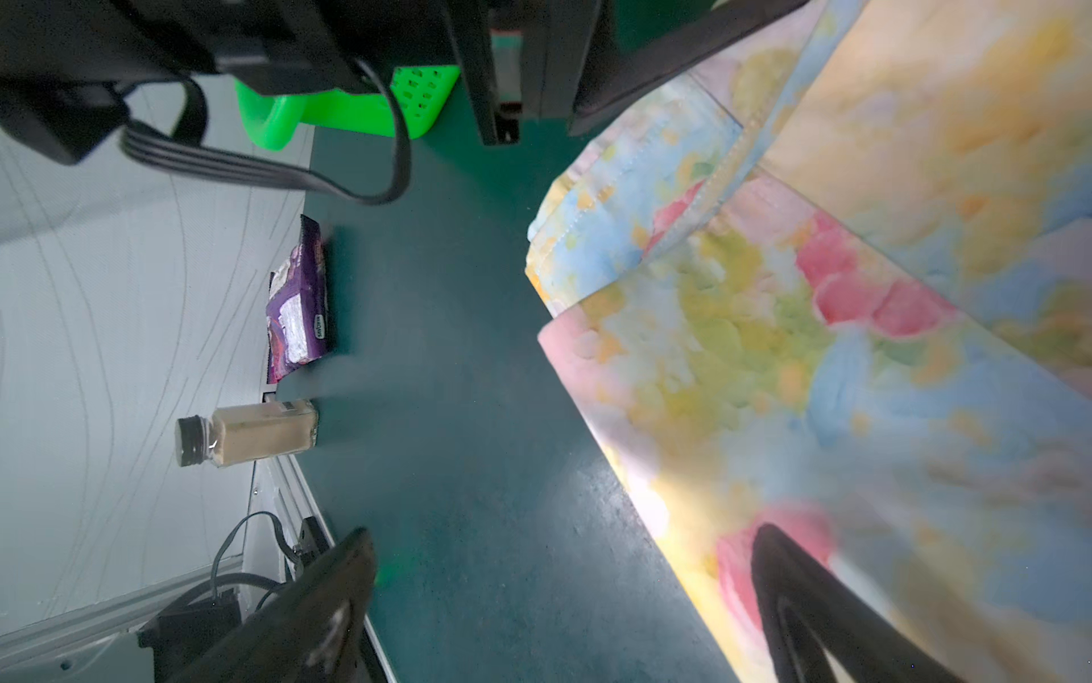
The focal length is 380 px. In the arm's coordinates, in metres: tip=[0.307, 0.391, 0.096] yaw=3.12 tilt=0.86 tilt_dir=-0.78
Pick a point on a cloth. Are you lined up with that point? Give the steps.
Cloth: at (769, 354)
Spot straight below the gripper: (637, 508)
Error right in the picture: about 0.037 m
Error up in the picture: about 0.048 m
Picture right, in the arm's axes = (cos(yaw), sin(yaw)) = (cos(3.12), sin(3.12)) = (-1.000, 0.022)
Picture up, in the arm's axes = (-sin(yaw), cos(yaw)) = (-0.022, -1.000)
Move = error right * picture right + error up * picture up = 0.037 * (-1.000, 0.022) + 0.048 * (-0.022, -1.000) = (-0.038, -0.047) m
Target = tip + move = (0.307, 0.391) + (-0.038, -0.047) = (0.269, 0.344) m
Distance to move = sqrt((-0.038)^2 + (-0.047)^2) = 0.060 m
Lined up (within 0.02 m)? 0.060 >= 0.02, so no
